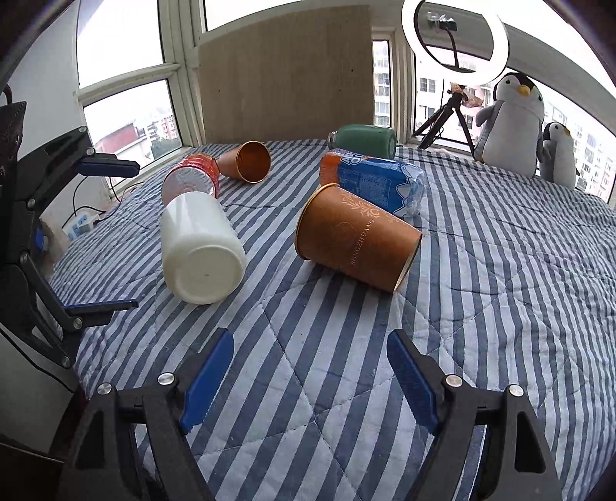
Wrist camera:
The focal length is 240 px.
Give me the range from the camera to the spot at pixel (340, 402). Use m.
0.128
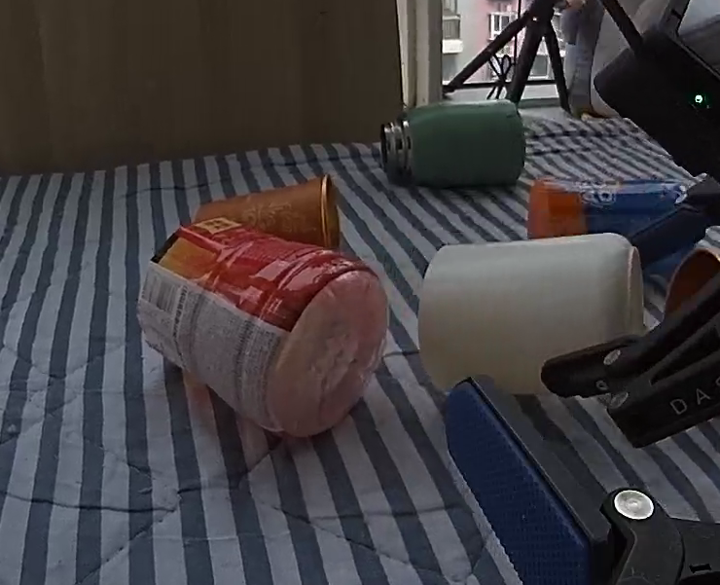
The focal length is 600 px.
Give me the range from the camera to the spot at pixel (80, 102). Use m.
0.539
